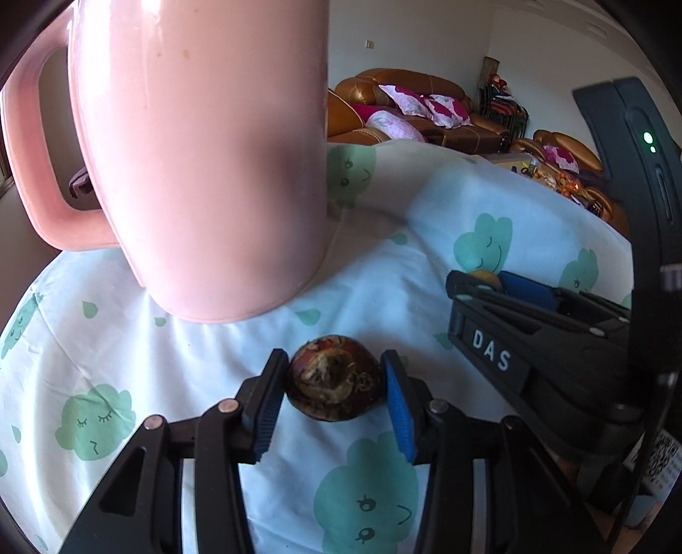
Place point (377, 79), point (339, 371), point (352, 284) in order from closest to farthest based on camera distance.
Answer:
1. point (339, 371)
2. point (352, 284)
3. point (377, 79)

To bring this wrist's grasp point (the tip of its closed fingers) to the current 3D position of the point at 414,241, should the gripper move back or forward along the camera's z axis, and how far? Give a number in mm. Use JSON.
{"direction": "forward", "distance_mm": 44}

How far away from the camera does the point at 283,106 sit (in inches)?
3.20

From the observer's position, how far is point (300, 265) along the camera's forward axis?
0.146 metres

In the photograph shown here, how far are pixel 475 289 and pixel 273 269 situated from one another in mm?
99

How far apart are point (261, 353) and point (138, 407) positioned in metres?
0.077

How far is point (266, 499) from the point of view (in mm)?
80

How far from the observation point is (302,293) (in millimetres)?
154

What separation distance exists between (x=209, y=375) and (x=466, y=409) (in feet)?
0.426

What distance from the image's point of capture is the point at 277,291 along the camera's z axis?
5.54 inches

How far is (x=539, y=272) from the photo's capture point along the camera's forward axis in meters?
0.153

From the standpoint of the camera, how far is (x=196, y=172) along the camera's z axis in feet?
0.259

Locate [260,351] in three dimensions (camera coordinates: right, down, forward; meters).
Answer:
(-0.037, 0.031, 0.127)

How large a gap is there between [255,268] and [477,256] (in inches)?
5.82

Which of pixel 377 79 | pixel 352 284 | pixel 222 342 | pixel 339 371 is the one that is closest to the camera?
pixel 339 371

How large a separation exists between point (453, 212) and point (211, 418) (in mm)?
183

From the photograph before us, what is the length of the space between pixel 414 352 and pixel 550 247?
0.141m

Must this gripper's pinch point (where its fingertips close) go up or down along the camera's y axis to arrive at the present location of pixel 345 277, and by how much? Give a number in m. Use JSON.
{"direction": "up", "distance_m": 0.043}

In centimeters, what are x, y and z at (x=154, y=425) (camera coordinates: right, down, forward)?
(-5.7, 4.3, 6.1)

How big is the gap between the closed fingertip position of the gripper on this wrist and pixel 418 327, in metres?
0.050

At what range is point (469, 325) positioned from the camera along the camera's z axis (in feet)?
0.269

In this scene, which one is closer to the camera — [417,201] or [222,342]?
[222,342]

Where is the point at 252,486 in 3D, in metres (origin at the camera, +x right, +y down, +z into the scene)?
(-0.034, 0.082, 0.083)

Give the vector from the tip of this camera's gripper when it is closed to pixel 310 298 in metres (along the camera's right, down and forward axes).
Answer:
(-0.013, -0.031, 0.021)

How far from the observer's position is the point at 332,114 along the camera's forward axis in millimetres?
789

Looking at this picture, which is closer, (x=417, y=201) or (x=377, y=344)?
(x=377, y=344)

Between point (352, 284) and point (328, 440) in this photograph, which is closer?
point (328, 440)
